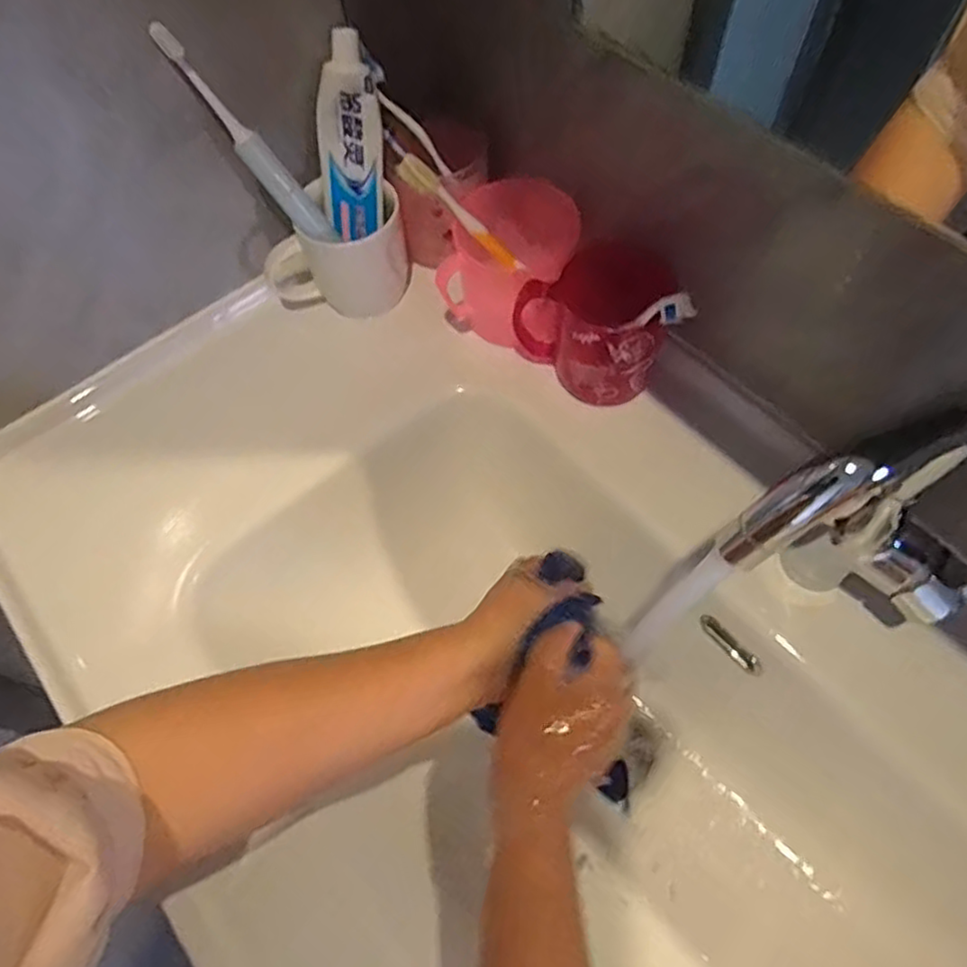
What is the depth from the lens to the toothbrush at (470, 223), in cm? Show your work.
Edges: (400, 160), (524, 267)
Real size across the line of sight ≈ 12.8 cm
Size in pixels = sqrt((524 - 400)^2 + (267 - 160)^2) = 164 px
Focal length ≈ 670 px
Distance = focal length * real size / size in pixels = 670 * 12.8 / 164 = 52.3 cm
